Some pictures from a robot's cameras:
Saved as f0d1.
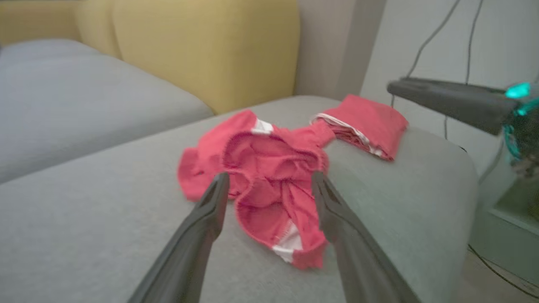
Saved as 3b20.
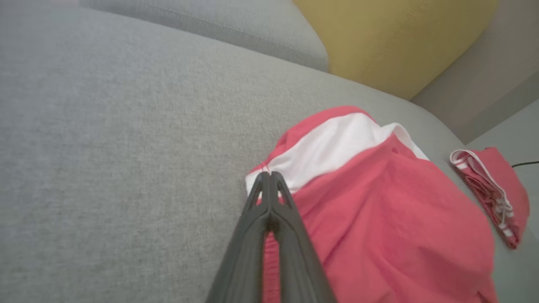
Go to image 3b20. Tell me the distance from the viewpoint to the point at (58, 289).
About 8.1 centimetres.
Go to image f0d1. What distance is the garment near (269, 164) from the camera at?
It's roughly 23.4 centimetres from the lens.
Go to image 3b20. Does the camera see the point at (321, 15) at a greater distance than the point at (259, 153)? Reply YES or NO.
YES
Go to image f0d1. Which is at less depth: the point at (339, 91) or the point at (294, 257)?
The closer one is the point at (294, 257).
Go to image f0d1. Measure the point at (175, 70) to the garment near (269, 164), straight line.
Around 76.7 centimetres, point to point.
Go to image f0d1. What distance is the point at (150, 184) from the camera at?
About 26.6 centimetres from the camera.
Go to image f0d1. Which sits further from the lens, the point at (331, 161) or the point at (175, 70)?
The point at (175, 70) is deeper.
